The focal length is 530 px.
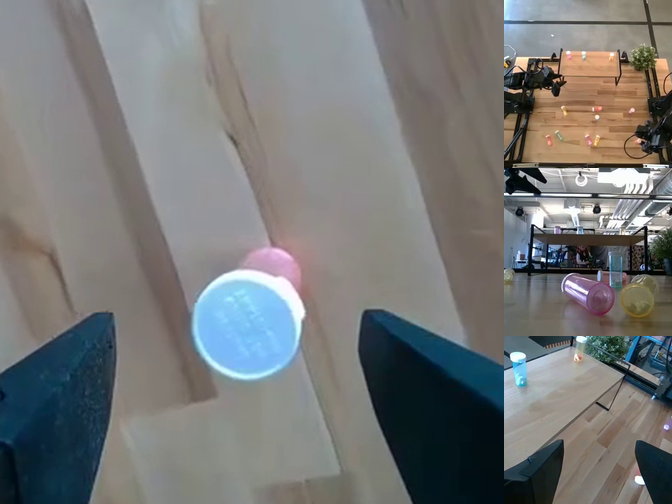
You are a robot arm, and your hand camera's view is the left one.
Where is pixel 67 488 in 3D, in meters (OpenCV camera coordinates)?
(-0.027, 0.034, 0.075)

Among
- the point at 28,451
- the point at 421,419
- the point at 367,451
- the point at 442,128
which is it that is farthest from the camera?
the point at 367,451

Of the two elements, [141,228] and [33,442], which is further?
[141,228]

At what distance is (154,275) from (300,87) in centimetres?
8.4

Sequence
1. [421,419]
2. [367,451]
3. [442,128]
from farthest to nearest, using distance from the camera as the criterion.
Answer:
[367,451], [442,128], [421,419]

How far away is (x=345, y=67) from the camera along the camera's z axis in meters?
0.176

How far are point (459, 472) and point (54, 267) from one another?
16.5 cm

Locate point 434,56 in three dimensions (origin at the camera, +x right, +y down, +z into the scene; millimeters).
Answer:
(57, -62, 172)

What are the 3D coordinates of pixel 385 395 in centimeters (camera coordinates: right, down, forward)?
(2.3, 2.5, 9.8)

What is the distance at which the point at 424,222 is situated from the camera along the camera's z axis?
0.180m

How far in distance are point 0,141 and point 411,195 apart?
0.152 metres

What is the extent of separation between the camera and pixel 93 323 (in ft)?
0.315

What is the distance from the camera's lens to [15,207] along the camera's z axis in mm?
200

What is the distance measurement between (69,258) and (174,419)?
0.244 feet

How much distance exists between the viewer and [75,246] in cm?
19.9

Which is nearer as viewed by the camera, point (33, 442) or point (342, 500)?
point (33, 442)

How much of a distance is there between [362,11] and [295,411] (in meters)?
0.139

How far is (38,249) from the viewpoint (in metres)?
0.202

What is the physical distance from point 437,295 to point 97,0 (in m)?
0.156

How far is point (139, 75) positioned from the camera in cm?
18.5

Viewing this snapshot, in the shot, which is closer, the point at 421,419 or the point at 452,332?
the point at 421,419

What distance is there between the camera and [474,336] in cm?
18.4

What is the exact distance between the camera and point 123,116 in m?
0.188
